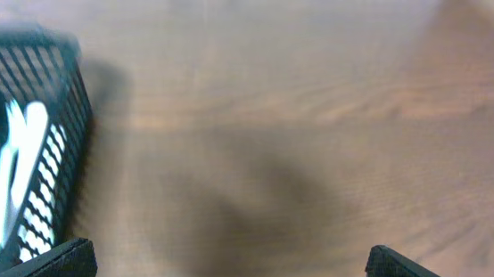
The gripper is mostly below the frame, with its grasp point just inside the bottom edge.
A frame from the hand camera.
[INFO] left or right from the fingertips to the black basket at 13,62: Left.
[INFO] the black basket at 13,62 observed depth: 29 cm.
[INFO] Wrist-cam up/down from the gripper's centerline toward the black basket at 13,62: Up.
